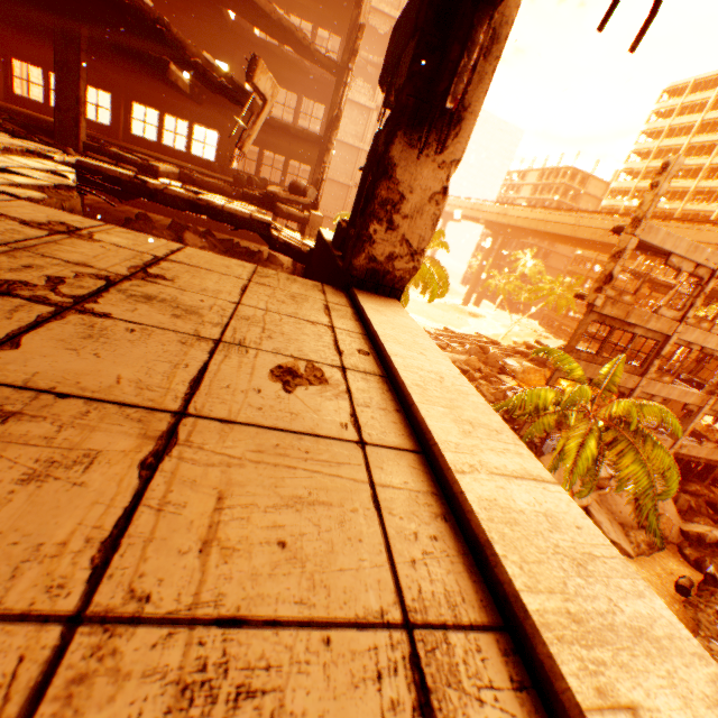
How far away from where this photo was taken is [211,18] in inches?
574

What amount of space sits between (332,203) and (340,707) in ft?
119

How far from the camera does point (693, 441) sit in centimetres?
2169

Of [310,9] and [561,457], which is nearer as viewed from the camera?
[561,457]

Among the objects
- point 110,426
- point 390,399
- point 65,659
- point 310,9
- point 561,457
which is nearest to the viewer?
point 65,659

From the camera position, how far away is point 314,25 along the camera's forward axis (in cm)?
1758

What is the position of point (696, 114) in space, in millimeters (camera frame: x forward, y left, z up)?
(52062, -48890, 35386)

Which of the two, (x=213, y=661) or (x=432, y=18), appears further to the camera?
(x=432, y=18)

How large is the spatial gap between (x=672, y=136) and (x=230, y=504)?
79998 mm

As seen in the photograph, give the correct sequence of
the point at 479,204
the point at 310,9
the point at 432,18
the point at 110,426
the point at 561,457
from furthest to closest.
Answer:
the point at 479,204
the point at 310,9
the point at 561,457
the point at 432,18
the point at 110,426

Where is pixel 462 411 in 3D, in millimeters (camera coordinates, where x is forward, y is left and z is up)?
(1500, -434, -218)

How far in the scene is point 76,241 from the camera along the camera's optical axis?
6.98 ft

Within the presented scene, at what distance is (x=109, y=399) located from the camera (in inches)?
39.4

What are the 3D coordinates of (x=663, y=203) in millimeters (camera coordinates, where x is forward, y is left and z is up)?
(53812, -45657, 23291)

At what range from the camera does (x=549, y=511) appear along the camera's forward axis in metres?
1.06

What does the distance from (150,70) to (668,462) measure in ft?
66.1

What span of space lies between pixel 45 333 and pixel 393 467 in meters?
1.22

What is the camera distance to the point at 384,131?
9.14ft

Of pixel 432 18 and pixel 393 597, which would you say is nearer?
pixel 393 597

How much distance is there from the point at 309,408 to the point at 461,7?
8.83 ft

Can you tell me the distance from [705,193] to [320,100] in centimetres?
5817

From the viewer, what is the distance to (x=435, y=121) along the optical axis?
2.64m

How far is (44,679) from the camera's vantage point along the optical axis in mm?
479
